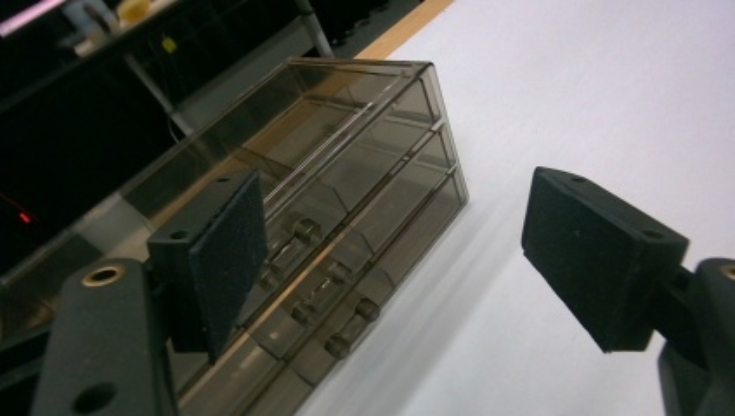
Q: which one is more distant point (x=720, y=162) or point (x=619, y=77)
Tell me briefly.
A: Looks like point (x=619, y=77).
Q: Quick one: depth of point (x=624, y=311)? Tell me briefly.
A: Looks like 0.075 metres.
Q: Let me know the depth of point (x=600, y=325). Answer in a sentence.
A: That's 0.079 metres.
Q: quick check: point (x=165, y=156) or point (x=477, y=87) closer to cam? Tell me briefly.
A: point (x=165, y=156)
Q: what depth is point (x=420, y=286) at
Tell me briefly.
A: 0.230 metres, roughly.
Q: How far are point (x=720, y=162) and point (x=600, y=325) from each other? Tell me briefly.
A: Estimated: 0.218 metres.
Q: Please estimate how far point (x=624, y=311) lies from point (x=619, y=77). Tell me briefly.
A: About 0.310 metres apart.
